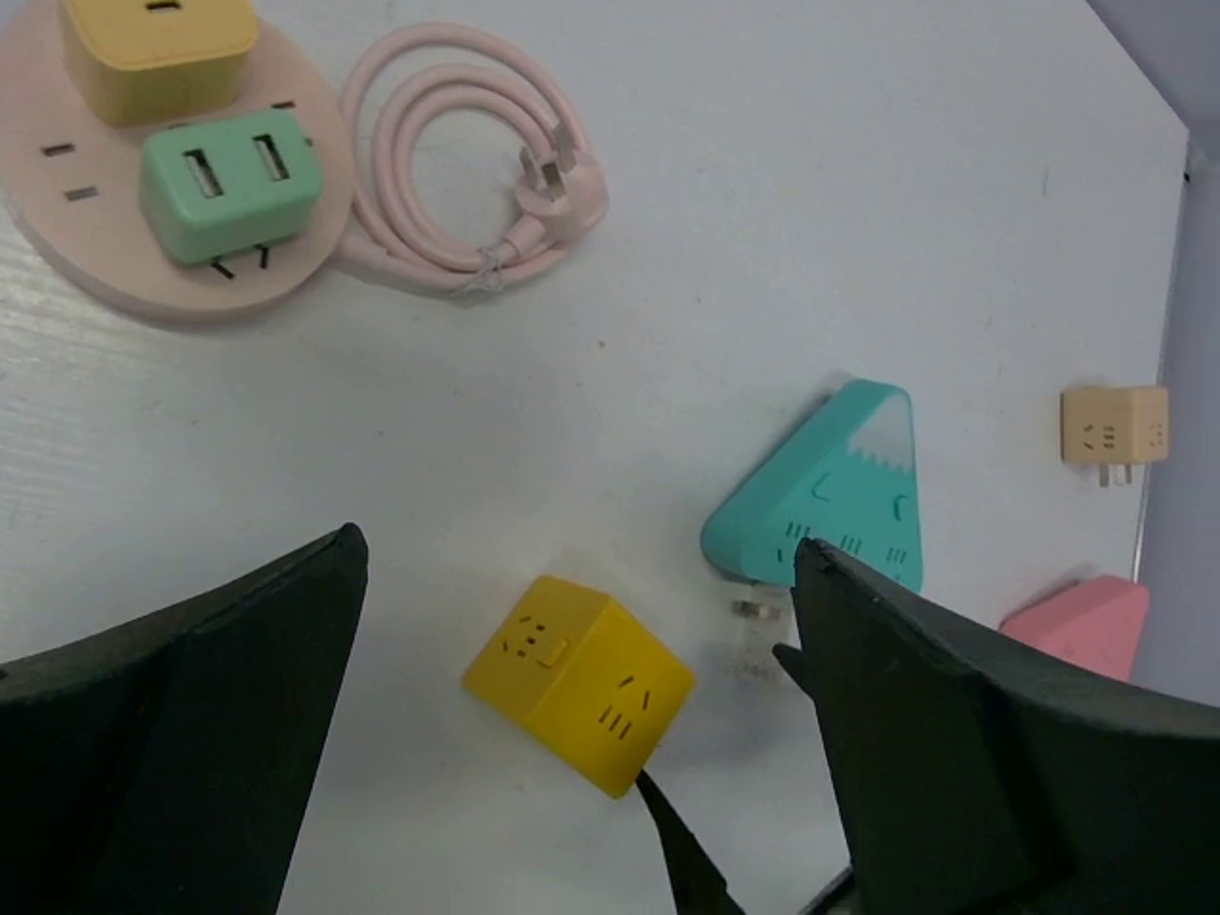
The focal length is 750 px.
Relative to the yellow cube @ (574, 668), is the mint-green rectangular plastic plug @ (231, 185) up or down in the image?
=> up
Which direction, right or left, gets the yellow cube @ (574, 668) over to the teal triangular socket block @ (835, 485)?
=> right
Is the yellow cube @ (574, 668) wider than 4.6in across?
=> no
The teal triangular socket block @ (835, 485) is staying where it is; to get the mint-green rectangular plastic plug @ (231, 185) there, must it go farther from the camera or closer to it?
=> farther
Horizontally in the photo, is the path from the yellow cube @ (574, 668) to the mint-green rectangular plastic plug @ (231, 185) to the right or to the left?
=> left
If someone slid the yellow cube @ (574, 668) over to the teal triangular socket block @ (835, 485), would it travel up or down in the frame?
=> up
